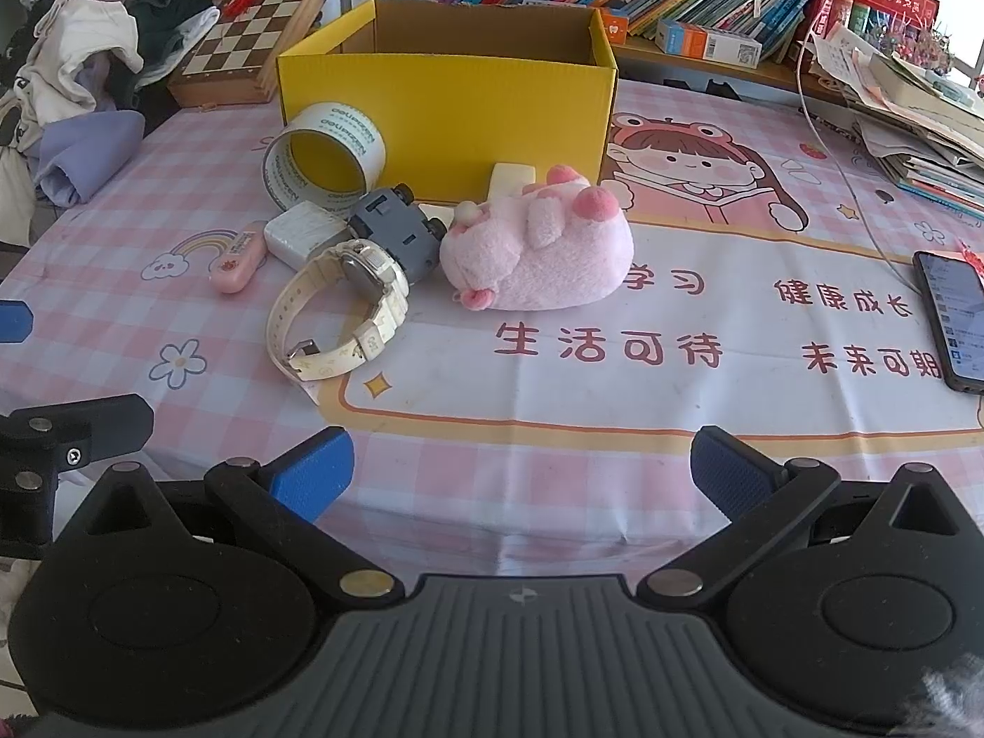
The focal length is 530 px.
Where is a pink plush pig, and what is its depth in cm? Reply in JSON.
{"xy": [538, 254], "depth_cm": 27.4}
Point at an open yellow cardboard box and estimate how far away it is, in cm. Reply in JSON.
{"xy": [447, 113], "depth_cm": 33.9}
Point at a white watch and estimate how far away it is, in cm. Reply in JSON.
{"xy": [344, 312], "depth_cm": 30.3}
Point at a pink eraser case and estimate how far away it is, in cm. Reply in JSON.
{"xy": [236, 261], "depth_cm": 30.2}
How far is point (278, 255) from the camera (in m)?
0.33
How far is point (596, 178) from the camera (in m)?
0.37
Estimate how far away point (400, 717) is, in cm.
3.3
